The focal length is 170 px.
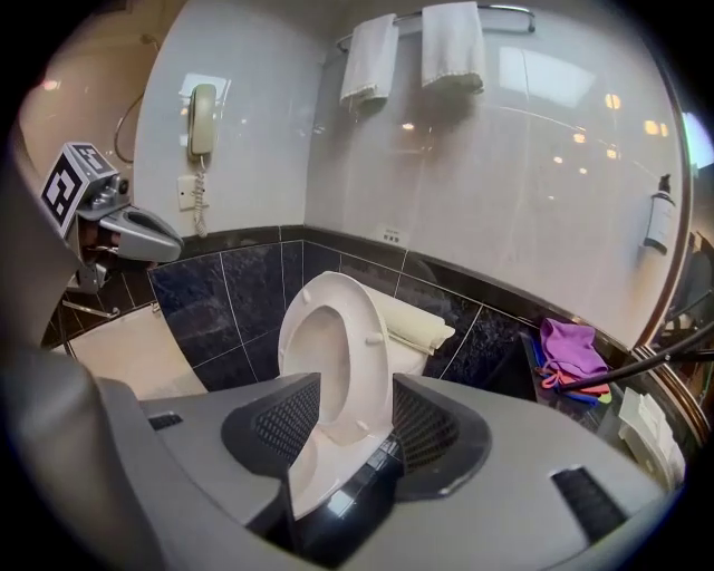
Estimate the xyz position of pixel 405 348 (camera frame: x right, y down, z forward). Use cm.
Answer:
(11.9, 14.5, 40.4)

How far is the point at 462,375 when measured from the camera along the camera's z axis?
43.7 centimetres

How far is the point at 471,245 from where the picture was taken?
0.342 m

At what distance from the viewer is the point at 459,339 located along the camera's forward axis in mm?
421

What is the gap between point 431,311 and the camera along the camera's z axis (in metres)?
0.451

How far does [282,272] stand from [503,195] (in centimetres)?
76.9

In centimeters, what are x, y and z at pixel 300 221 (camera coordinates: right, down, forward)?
(-23.9, -29.0, 65.4)

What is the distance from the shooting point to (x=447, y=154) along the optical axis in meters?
0.302

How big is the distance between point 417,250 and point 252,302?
0.631 m

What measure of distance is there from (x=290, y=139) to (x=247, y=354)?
2.941 feet

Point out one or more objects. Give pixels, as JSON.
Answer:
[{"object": "raised toilet seat", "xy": [375, 335]}]

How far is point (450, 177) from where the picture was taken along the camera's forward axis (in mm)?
320

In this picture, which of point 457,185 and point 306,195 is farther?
point 306,195

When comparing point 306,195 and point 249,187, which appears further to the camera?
point 306,195

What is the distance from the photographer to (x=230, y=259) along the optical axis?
0.485 metres

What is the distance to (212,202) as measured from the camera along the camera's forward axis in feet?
1.222

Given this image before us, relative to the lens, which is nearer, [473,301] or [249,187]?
[473,301]

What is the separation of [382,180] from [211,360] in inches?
35.11
